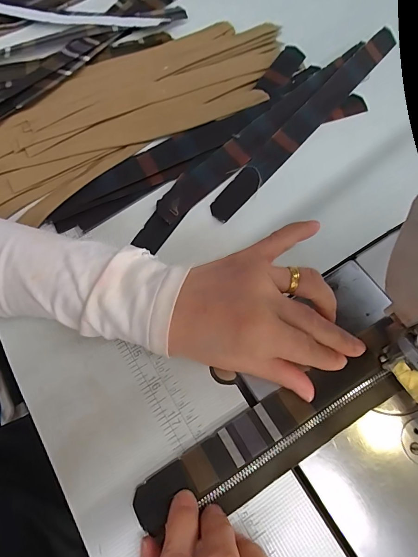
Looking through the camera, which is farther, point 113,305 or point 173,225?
point 173,225

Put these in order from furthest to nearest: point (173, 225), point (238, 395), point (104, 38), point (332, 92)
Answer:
point (104, 38) > point (332, 92) > point (173, 225) > point (238, 395)

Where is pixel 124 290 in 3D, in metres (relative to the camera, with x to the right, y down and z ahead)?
(-0.049, 0.007, 0.202)

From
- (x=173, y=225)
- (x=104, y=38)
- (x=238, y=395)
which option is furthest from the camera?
(x=104, y=38)

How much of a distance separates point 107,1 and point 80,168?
0.739 feet

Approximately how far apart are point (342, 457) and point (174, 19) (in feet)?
1.452

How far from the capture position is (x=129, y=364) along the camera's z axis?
0.233m

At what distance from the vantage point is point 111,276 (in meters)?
0.201

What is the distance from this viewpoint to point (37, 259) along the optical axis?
210 mm

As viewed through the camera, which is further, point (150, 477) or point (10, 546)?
point (10, 546)

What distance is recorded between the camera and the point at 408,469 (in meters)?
0.262

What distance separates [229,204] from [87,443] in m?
0.194

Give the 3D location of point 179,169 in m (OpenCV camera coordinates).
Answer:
(-0.024, -0.089, 0.286)

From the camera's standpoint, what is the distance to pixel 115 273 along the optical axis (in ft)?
0.666

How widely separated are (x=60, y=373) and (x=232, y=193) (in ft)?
0.595

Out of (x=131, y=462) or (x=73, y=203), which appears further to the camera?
(x=73, y=203)

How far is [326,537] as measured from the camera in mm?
194

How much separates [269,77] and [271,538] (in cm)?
35.1

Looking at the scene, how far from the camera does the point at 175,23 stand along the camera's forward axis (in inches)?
14.27

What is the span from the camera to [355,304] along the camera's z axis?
0.795 feet

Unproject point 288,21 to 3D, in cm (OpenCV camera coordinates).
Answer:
(8.3, -26.7, 36.4)

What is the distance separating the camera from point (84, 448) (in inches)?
8.53

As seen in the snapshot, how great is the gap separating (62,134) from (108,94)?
0.059 meters
